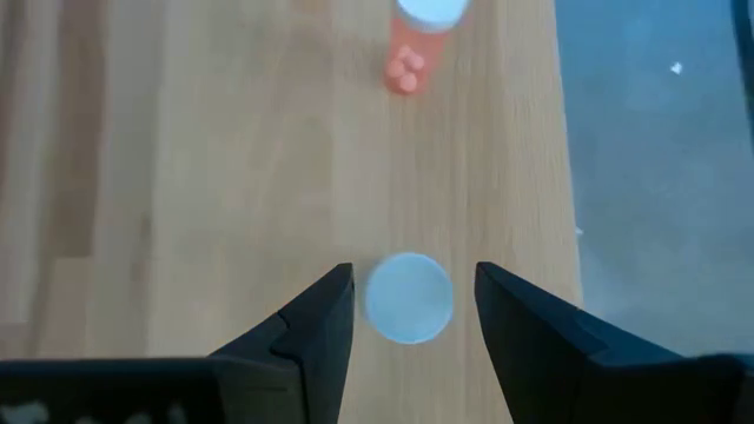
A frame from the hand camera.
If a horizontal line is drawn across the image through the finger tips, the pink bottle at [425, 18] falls above it.
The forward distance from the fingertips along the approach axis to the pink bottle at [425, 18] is 45 millimetres.
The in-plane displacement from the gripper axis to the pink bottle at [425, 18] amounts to 3 millimetres to the right and 72 millimetres up.
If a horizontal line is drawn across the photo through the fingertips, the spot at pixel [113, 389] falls below it.
